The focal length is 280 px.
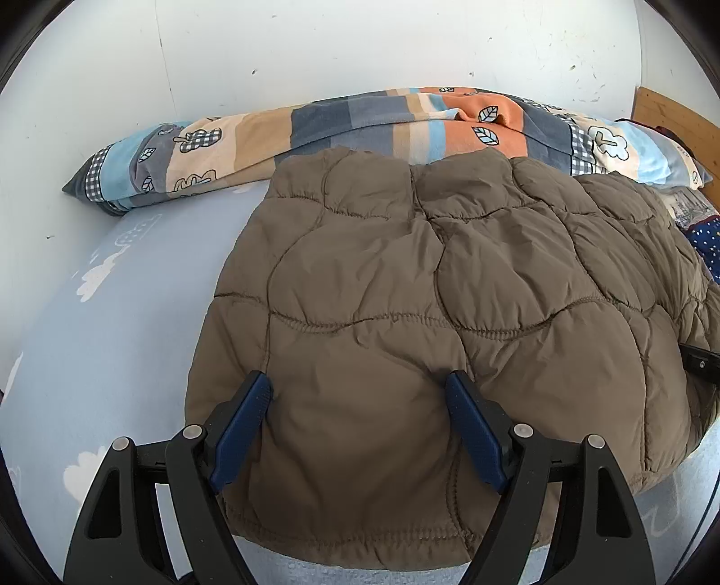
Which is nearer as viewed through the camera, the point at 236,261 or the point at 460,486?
the point at 460,486

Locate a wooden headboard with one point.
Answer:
(671,117)

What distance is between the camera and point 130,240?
41.7cm

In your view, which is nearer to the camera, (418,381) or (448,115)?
(418,381)

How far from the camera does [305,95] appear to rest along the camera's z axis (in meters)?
0.727

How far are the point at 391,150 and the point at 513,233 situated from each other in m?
0.371

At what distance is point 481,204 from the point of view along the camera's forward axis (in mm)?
174

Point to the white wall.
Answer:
(315,45)

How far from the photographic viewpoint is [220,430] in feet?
0.232

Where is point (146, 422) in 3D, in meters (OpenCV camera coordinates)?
(-0.182, 0.104, 0.169)

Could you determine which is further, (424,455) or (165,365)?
(165,365)

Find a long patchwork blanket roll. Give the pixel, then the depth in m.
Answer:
(360, 122), 0.421 m

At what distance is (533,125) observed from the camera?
386 millimetres

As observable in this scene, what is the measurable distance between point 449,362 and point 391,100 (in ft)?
1.723

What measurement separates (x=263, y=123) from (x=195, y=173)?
167 millimetres

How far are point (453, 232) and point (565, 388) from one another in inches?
4.26

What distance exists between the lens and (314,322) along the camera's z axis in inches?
5.15

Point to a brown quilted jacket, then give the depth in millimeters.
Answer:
(405, 315), 128 millimeters

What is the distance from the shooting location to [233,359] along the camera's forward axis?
121mm

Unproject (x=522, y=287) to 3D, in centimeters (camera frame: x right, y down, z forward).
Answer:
(8.2, -0.7, 12.3)

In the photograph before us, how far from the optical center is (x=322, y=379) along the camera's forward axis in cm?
11.2
